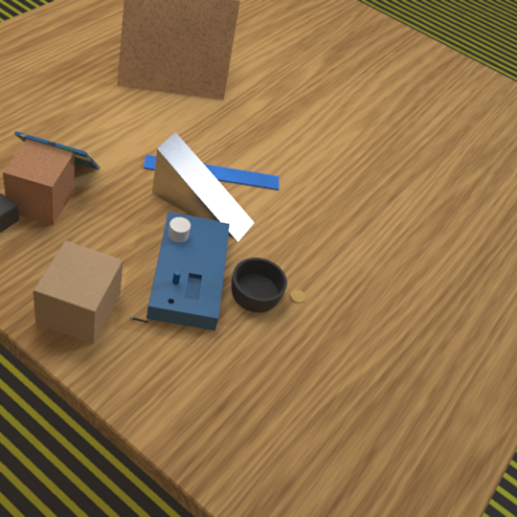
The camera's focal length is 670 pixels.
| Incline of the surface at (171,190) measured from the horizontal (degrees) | 90 degrees |
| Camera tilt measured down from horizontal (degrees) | 47 degrees |
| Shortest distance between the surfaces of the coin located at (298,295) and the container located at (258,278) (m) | 0.012 metres |
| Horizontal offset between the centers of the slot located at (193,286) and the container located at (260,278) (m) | 0.077 metres |
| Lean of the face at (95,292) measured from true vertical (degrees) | 90 degrees |
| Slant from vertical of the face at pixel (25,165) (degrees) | 90 degrees |
